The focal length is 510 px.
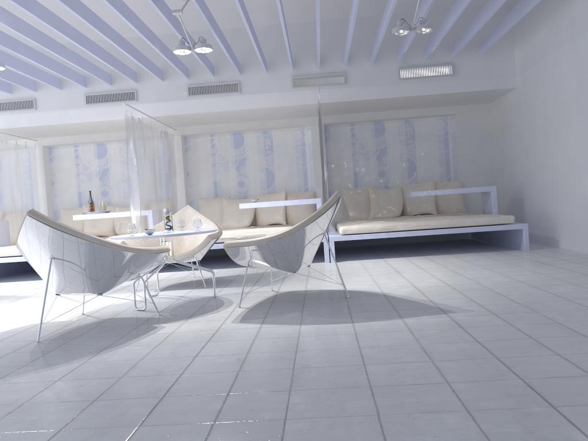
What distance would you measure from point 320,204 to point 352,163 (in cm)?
163

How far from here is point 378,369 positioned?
2.03 m

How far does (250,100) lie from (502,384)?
5593mm

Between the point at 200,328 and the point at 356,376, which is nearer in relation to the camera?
the point at 356,376

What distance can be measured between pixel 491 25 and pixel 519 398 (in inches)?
240

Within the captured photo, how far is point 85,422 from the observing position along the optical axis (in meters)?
1.70

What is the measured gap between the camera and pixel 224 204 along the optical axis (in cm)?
768

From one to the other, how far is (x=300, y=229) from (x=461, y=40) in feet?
13.5

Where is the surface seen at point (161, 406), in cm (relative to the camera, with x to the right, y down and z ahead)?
(-47, 65, 180)

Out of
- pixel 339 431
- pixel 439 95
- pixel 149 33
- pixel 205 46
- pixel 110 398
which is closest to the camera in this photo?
pixel 339 431

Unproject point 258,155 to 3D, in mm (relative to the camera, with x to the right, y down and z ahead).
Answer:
(-554, -1022, 7986)

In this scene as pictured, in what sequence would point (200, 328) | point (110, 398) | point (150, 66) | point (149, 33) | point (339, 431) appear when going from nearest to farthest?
point (339, 431), point (110, 398), point (200, 328), point (149, 33), point (150, 66)

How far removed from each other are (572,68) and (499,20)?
1.76m

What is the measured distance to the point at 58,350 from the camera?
267 cm

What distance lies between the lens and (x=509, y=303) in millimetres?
3054

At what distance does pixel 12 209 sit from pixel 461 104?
668cm

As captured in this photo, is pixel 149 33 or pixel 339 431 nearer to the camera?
pixel 339 431

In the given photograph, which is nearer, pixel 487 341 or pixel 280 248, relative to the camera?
pixel 487 341

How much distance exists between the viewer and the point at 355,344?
2.41 metres

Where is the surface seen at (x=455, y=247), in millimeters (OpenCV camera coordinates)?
(2053, 348, 6490)

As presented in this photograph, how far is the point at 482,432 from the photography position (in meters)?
1.43

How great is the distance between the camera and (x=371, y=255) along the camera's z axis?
622 cm

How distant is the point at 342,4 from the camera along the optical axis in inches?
244
